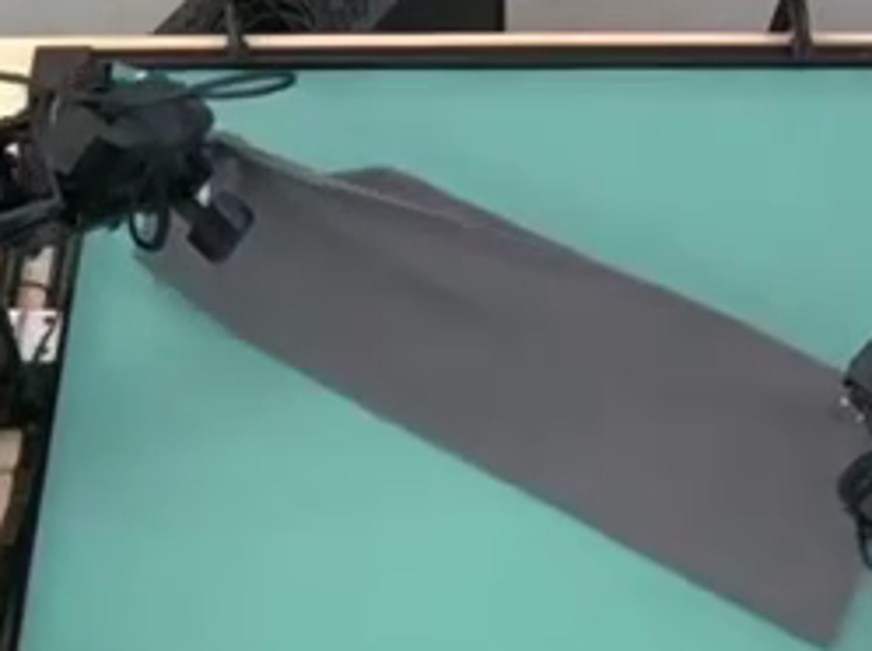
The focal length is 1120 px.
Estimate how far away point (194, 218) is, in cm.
87.9
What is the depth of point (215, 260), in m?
0.888
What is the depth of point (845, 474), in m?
0.875
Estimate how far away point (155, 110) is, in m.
0.780
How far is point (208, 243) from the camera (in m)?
0.880
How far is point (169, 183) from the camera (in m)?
0.878
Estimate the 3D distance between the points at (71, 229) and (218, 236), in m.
0.117
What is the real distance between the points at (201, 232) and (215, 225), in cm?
1.6
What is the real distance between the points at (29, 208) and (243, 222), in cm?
17.3
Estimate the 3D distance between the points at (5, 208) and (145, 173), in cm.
11.7
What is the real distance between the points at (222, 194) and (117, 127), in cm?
13.9
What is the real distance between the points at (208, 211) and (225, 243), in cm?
2.8
